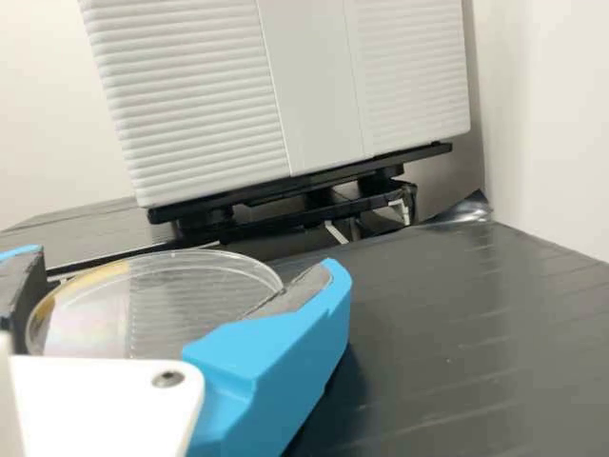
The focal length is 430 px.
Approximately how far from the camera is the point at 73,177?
0.749 meters

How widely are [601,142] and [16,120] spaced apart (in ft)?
2.644

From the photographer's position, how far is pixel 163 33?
0.315 meters

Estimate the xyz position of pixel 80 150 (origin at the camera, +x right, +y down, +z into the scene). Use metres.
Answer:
(-0.385, -0.133, 0.742)

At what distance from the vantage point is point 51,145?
0.731 metres

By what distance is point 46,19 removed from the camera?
686mm

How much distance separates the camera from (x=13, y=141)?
719 mm

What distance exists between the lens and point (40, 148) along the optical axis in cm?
72.9

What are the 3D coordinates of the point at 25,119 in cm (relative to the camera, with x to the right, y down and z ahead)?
(-46.3, -18.0, 71.5)

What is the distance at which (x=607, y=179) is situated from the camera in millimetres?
279

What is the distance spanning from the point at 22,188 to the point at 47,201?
0.043 m

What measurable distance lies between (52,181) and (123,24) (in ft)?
1.761

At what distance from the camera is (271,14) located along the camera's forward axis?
328 millimetres

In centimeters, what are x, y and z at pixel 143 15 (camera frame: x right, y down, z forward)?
(-11.5, -15.2, 30.9)

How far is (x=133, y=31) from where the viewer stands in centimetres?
31.0
